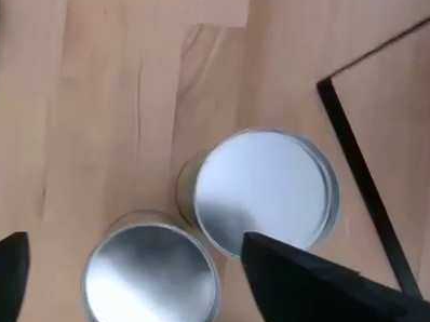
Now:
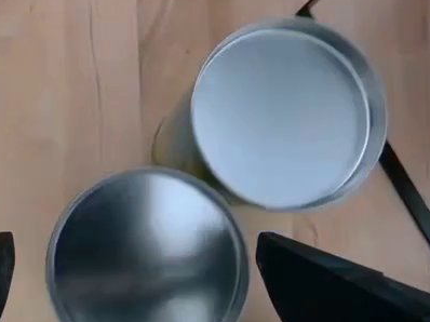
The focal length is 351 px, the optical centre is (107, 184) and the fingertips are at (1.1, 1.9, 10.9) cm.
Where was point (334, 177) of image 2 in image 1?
[304, 234]
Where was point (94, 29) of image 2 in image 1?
[142, 78]
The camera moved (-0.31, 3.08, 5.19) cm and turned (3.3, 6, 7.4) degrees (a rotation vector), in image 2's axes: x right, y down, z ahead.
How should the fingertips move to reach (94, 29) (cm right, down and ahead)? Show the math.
Match in image 1: (142, 78)
Lens distortion: small
Corrected for the turn = (142, 78) rotated by (-3.3, -6, -7.4) degrees = (93, 99)
Shift in y = 99 − 29 = 70 px
Pixels from centre = 99 − 184 = -85 px
Depth = (focal length × move down − pixels from centre × move ahead) / shift = (351 × 3.08 − (-85) × 5.19) / 70 = (1081.08 − (-441.15)) / 70 = 1522.23 / 70 = 21.7 cm
Right of the camera = (x − centre x) × depth / focal length = (94 − 107) × 21.7 / 351 = -0.8 cm
Down from the camera = (y − centre y) × depth / focal length = (29 − 184) × 21.7 / 351 = -9.6 cm
From the fingertips = (right, down, depth) − fingertips = (-0.8, -9.6, 21.7) − (1.1, 1.9, 10.9) = (-1.9, -11.5, 10.8) cm
Is that point where the fingertips would close? no
